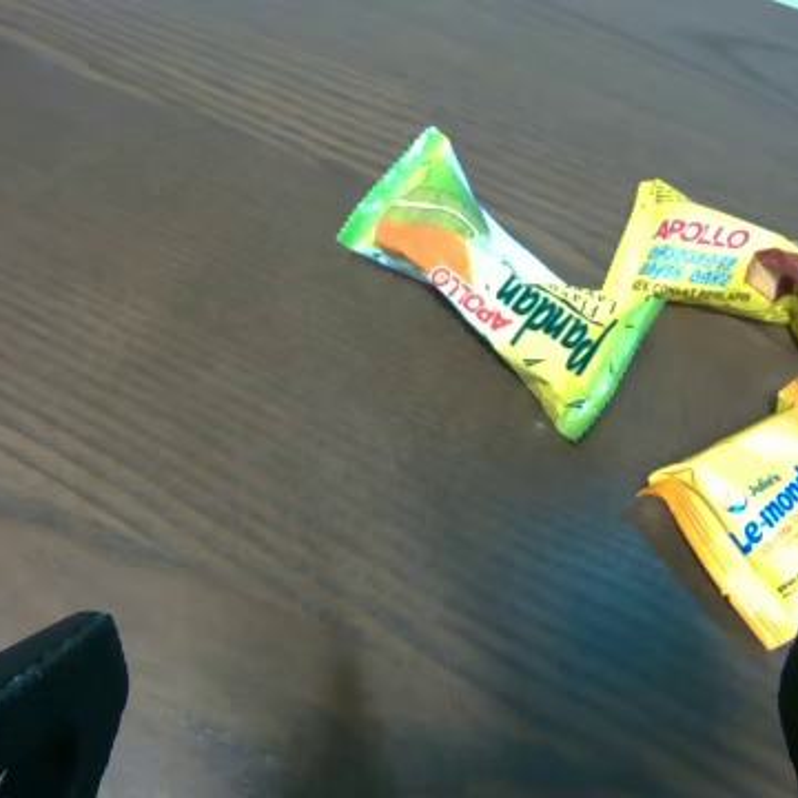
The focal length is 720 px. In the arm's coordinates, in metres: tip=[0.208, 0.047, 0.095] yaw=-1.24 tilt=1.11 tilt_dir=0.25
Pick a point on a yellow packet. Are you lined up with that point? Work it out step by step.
Yellow packet: pixel (781, 502)
Where the gripper would land if it went straight down: (373, 788)
Offset right in the picture ~ 0.115 m
Offset up in the picture ~ 0.078 m
Picture right, in the arm's axes = (cos(yaw), sin(yaw)) = (cos(-1.24), sin(-1.24)) = (0.325, -0.946)
Picture up, in the arm's axes = (-sin(yaw), cos(yaw)) = (0.946, 0.325)
Move = offset right * picture right + offset up * picture up = 0.115 * (0.325, -0.946) + 0.078 * (0.946, 0.325) = (0.111, -0.083) m
Goal = tip + move = (0.208, 0.047) + (0.111, -0.083) = (0.319, -0.036) m
Distance to move = sqrt(0.111**2 + (-0.083)**2) = 0.139 m
Lined up (within 0.02 m)? 0.139 >= 0.02, so no
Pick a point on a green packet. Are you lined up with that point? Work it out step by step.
Green packet: pixel (564, 331)
Where the gripper would land if it went straight down: (373, 788)
Offset right in the picture ~ 0.050 m
Offset up in the picture ~ 0.134 m
Picture right, in the arm's axes = (cos(yaw), sin(yaw)) = (cos(-1.24), sin(-1.24)) = (0.325, -0.946)
Picture up, in the arm's axes = (-sin(yaw), cos(yaw)) = (0.946, 0.325)
Move = offset right * picture right + offset up * picture up = 0.050 * (0.325, -0.946) + 0.134 * (0.946, 0.325) = (0.143, -0.004) m
Goal = tip + move = (0.208, 0.047) + (0.143, -0.004) = (0.351, 0.043) m
Distance to move = sqrt(0.143**2 + (-0.004)**2) = 0.143 m
Lined up (within 0.02 m)? 0.143 >= 0.02, so no
